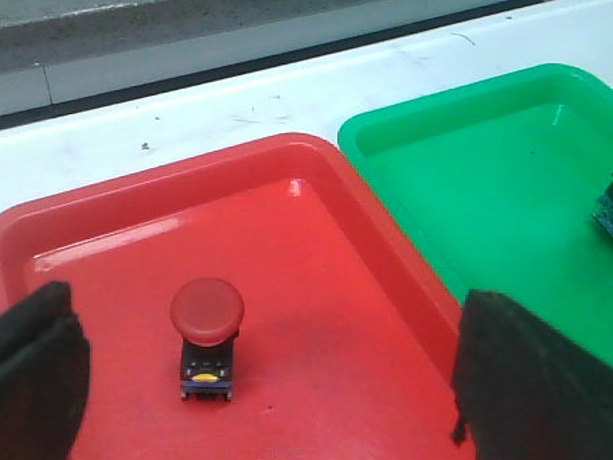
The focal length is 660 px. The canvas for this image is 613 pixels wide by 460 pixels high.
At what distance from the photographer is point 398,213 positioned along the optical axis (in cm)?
46.6

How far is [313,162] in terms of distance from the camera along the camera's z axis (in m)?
0.501

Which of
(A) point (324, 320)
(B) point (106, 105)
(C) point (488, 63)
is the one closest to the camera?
(A) point (324, 320)

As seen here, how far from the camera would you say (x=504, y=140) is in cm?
56.8

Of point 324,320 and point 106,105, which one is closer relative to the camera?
point 324,320

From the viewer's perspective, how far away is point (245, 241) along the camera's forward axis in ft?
1.542

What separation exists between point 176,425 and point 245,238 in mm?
142

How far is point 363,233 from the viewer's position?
1.519ft

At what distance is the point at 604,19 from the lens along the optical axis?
72.1cm

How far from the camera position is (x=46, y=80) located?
0.515 metres

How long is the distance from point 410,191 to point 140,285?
219 millimetres

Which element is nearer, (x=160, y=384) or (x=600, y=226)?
(x=160, y=384)

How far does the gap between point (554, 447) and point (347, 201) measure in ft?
1.287

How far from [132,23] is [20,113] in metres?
0.125

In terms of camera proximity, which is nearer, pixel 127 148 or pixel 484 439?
pixel 484 439

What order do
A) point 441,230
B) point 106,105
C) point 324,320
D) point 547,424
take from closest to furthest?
1. point 547,424
2. point 324,320
3. point 441,230
4. point 106,105

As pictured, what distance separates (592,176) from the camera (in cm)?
54.8

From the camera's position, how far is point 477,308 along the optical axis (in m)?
0.105

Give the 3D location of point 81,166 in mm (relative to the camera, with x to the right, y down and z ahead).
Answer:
(-176, -50, 507)

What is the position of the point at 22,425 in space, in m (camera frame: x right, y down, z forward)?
(-0.037, 0.025, 0.086)

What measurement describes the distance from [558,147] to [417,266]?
0.219 metres

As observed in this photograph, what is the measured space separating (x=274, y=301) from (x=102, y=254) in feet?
0.404

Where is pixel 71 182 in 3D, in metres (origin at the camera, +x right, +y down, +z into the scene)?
(-0.179, -0.036, 0.496)
